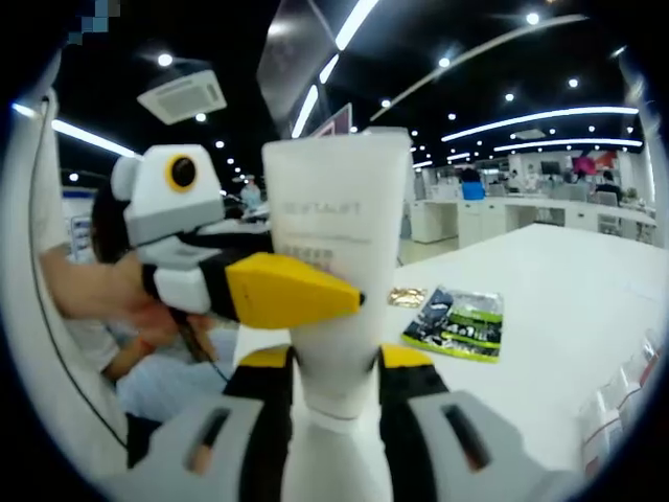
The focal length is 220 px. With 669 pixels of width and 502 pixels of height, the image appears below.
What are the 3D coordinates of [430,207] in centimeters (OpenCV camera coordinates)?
(154.5, -69.1, 331.9)

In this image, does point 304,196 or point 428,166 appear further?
point 428,166

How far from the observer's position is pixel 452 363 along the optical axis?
175 millimetres

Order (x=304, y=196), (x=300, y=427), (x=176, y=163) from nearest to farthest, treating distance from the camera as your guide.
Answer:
(x=304, y=196)
(x=176, y=163)
(x=300, y=427)

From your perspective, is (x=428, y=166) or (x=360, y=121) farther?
(x=428, y=166)

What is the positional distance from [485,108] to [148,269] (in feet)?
16.735

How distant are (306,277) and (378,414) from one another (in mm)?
152

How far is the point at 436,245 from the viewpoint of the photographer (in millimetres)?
3279

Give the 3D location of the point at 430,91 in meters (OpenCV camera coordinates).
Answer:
(1.628, -2.734, 2.795)

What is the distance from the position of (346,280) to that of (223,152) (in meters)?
5.369

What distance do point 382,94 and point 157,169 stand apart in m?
4.055

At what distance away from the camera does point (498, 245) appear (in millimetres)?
513

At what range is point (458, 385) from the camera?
14.5cm

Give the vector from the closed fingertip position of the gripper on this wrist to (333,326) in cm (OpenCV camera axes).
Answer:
(-1.2, -2.7, -4.9)

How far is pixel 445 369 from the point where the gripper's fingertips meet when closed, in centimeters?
12.1

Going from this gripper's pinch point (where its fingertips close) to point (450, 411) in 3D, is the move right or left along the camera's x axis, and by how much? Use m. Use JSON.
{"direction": "right", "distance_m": 0.027}

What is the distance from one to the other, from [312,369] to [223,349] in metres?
0.225

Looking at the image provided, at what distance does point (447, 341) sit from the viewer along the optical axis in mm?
205

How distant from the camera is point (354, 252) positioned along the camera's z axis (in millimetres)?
67

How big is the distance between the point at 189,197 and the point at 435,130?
5.950 meters

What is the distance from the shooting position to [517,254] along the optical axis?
1.345 feet

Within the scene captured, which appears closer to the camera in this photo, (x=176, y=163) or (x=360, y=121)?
(x=176, y=163)

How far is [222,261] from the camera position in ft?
0.226

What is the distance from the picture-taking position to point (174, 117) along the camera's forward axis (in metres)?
1.912

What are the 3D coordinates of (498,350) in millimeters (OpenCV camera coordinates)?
(171, 107, 165)

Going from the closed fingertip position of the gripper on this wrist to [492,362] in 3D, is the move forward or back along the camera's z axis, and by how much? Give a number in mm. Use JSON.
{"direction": "forward", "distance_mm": 27}

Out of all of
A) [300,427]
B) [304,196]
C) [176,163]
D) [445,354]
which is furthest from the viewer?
[445,354]
